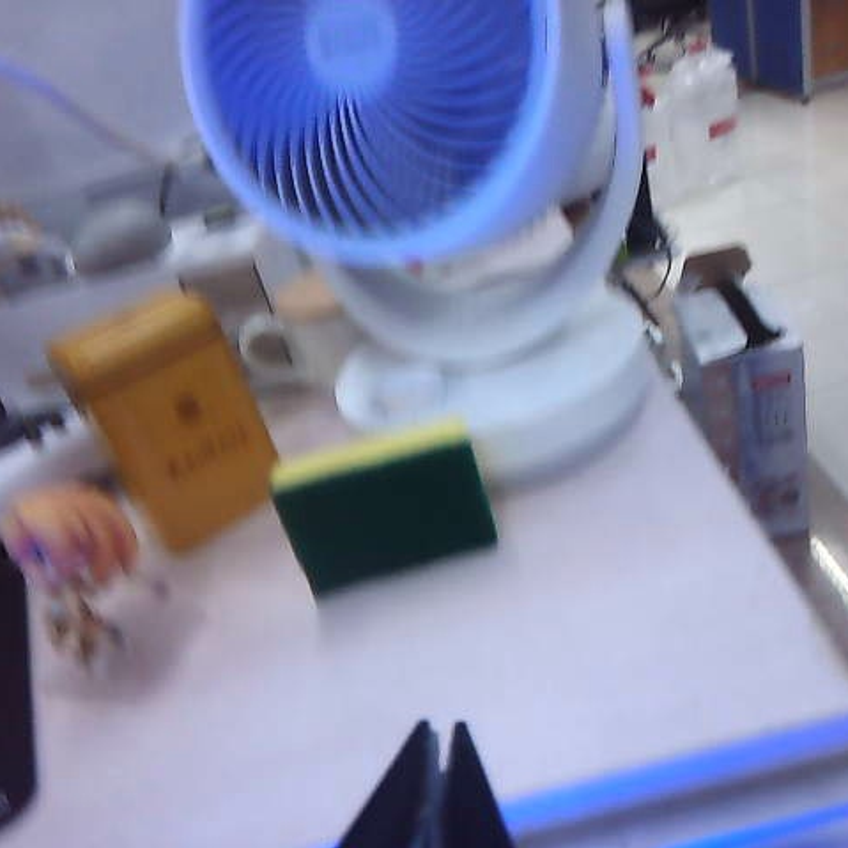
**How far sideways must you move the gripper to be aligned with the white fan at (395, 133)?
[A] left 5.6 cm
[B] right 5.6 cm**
A

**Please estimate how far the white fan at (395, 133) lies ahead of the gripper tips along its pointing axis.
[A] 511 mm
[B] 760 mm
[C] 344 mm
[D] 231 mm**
C

